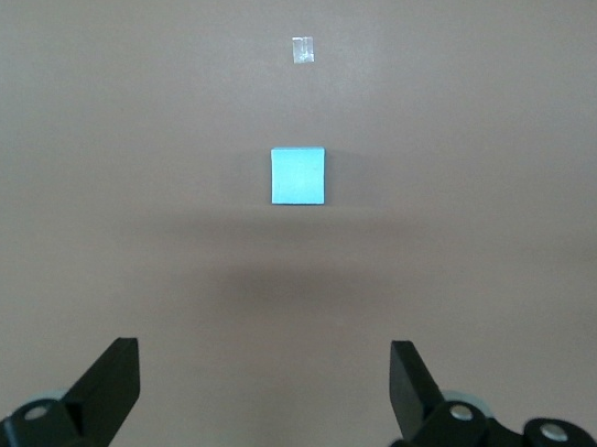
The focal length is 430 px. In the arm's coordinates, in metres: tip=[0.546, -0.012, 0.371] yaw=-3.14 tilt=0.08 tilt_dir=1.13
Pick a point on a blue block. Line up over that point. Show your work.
Blue block: at (297, 166)
Spot straight below the gripper: (294, 194)
Offset right in the image ≈ 0.004 m
Offset up in the image ≈ 0.032 m
Image right, in the arm's axes = (cos(yaw), sin(yaw)) = (cos(-3.14), sin(-3.14)) = (-1.000, -0.002)
Image up, in the arm's axes = (-sin(yaw), cos(yaw)) = (0.002, -1.000)
Move = offset right × image right + offset up × image up = 0.004 × (-1.000, -0.002) + 0.032 × (0.002, -1.000) = (-0.004, -0.032) m
New position = tip + move = (0.546, -0.012) + (-0.004, -0.032) = (0.542, -0.044) m
Distance to move = √((-0.004)² + (-0.032)²) = 0.032 m
Lined up already (within 0.02 m)? 0.032 ≥ 0.02, so no
